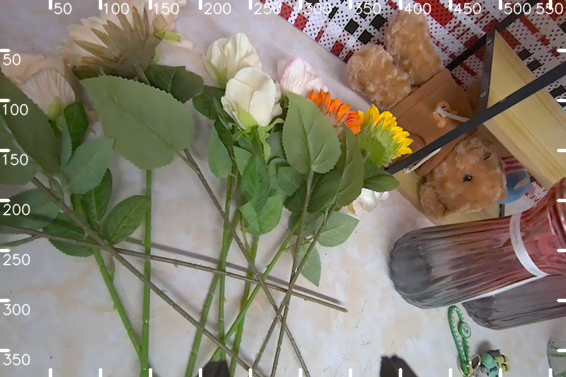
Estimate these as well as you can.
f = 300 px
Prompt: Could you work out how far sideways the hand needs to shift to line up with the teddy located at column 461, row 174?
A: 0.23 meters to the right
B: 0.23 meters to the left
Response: A: 0.23 meters to the right

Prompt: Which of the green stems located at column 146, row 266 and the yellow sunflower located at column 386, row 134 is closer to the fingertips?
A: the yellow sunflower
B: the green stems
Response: B: the green stems

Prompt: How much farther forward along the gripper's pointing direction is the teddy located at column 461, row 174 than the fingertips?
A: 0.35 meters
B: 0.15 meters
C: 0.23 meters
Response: A: 0.35 meters

